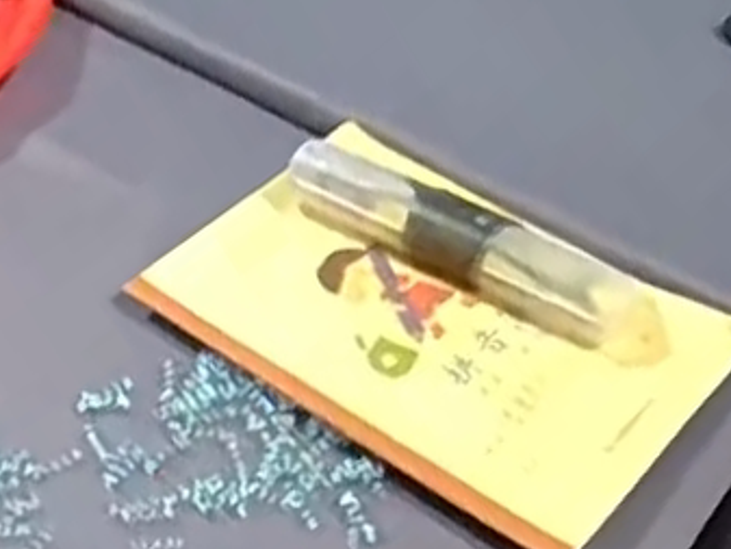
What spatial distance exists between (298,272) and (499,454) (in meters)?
0.121

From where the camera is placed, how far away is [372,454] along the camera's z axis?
0.466m

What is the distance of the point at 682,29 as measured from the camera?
0.773 m

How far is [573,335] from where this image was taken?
507mm

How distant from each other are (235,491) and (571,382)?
0.447ft

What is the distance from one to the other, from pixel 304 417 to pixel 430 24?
496 mm

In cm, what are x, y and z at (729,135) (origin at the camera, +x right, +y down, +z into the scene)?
(22.3, -8.5, 77.5)

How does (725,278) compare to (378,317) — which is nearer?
(378,317)

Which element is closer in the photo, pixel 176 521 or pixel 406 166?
pixel 176 521

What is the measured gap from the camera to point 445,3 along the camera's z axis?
2.946 ft

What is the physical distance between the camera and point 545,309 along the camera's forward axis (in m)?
0.509

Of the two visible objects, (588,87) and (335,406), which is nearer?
(335,406)

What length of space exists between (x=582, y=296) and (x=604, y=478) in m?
0.083

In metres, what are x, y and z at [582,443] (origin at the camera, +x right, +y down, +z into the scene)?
(0.080, 0.063, 0.469)

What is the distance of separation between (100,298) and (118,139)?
4.06 inches

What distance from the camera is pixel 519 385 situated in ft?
1.609

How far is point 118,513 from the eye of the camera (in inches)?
17.69

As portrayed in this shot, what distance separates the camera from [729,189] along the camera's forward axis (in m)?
0.793

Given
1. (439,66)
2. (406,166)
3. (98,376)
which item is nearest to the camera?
(98,376)

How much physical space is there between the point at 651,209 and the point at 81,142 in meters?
0.404

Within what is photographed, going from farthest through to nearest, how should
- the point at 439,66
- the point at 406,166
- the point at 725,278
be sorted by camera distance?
the point at 439,66
the point at 725,278
the point at 406,166

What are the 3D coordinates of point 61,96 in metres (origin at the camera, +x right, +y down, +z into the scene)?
(-0.150, -0.088, 0.626)

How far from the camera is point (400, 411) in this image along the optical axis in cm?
47.8
